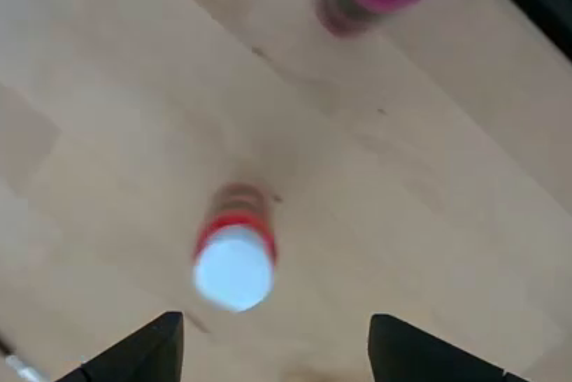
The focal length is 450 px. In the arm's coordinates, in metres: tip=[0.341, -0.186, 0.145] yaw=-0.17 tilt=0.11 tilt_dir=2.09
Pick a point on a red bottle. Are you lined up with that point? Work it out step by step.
Red bottle: at (235, 258)
Spot straight below the gripper: (273, 272)
Offset right in the image: about -0.012 m
Offset up in the image: about 0.005 m
Image right, in the arm's axes = (cos(yaw), sin(yaw)) = (cos(-0.17), sin(-0.17)) = (0.986, -0.169)
Image up, in the arm's axes = (-sin(yaw), cos(yaw)) = (0.169, 0.986)
Move = offset right * image right + offset up * image up = -0.012 * (0.986, -0.169) + 0.005 * (0.169, 0.986) = (-0.011, 0.007) m
Target = tip + move = (0.341, -0.186) + (-0.011, 0.007) = (0.330, -0.179) m
Distance to move = sqrt((-0.011)^2 + 0.007^2) = 0.013 m
Lined up (within 0.02 m)? 0.013 < 0.02, so yes
